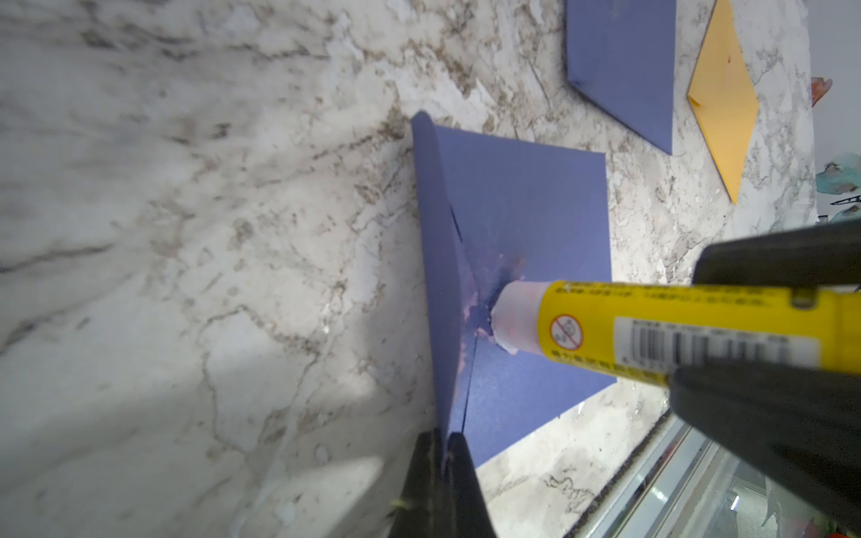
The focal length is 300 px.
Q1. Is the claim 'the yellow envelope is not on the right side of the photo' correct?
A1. no

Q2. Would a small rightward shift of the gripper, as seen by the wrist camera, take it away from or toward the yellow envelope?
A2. toward

